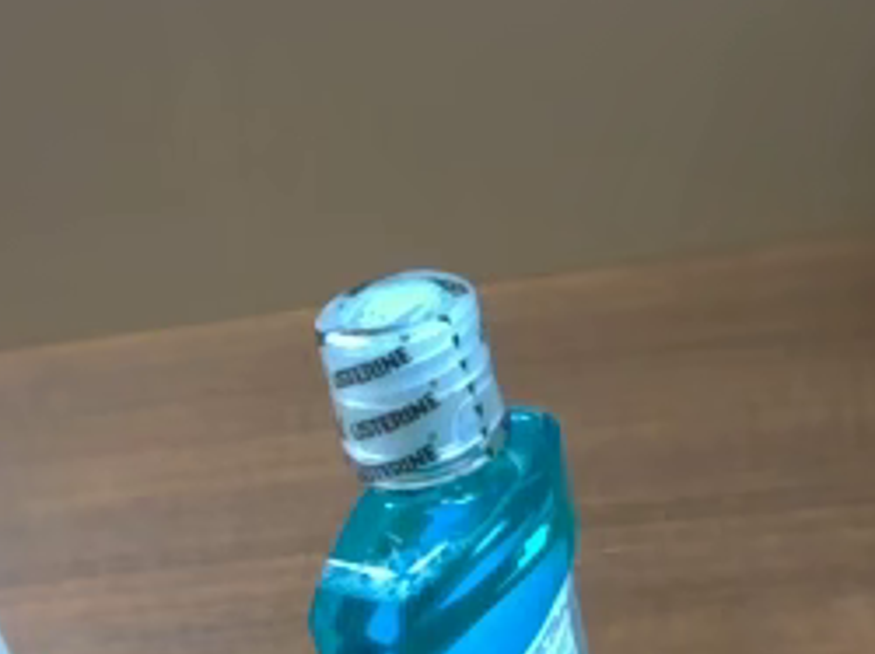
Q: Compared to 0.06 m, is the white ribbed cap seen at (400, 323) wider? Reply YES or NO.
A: NO
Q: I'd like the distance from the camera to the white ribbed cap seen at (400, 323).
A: About 0.206 m
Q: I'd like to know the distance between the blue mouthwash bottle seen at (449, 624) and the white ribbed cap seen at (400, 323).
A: About 0.057 m
